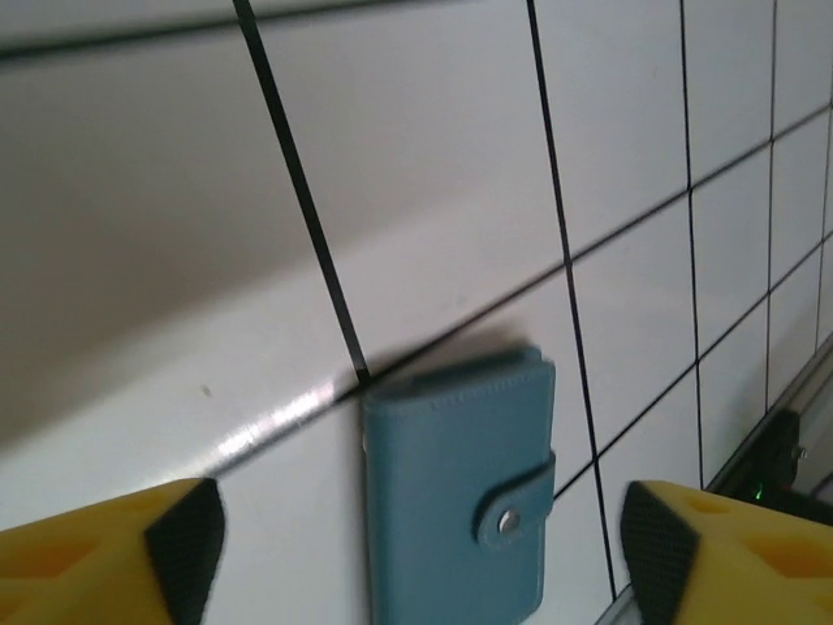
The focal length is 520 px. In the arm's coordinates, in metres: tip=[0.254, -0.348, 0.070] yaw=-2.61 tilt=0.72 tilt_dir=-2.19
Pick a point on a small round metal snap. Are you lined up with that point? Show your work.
Small round metal snap: pixel (505, 522)
Spot straight below the gripper: (281, 408)
Error right in the image ≈ 0.071 m
Error up in the image ≈ -0.052 m
Image right, in the arm's axes = (cos(yaw), sin(yaw)) = (cos(-2.61), sin(-2.61)) = (-0.862, -0.507)
Image up, in the arm's axes = (-sin(yaw), cos(yaw)) = (0.507, -0.862)
Move = error right · image right + error up · image up = 0.071 · (-0.862, -0.507) + (-0.052) · (0.507, -0.862) = (-0.088, 0.009) m
New position = tip + move = (0.254, -0.348) + (-0.088, 0.009) = (0.166, -0.339) m
Length of the move = √((-0.088)² + 0.009²) = 0.088 m
Lined up (within 0.02 m)? 0.088 ≥ 0.02, so no
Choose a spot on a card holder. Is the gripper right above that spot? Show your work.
Card holder: pixel (456, 501)
Spot straight below the gripper: (281, 408)
Error right in the image ≈ 0.051 m
Error up in the image ≈ -0.039 m
Image right, in the arm's axes = (cos(yaw), sin(yaw)) = (cos(-2.61), sin(-2.61)) = (-0.862, -0.507)
Image up, in the arm's axes = (-sin(yaw), cos(yaw)) = (0.507, -0.862)
Move = error right · image right + error up · image up = 0.051 · (-0.862, -0.507) + (-0.039) · (0.507, -0.862) = (-0.064, 0.008) m
New position = tip + move = (0.254, -0.348) + (-0.064, 0.008) = (0.190, -0.340) m
Length of the move = √((-0.064)² + 0.008²) = 0.064 m
Lined up (within 0.02 m)? 0.064 ≥ 0.02, so no
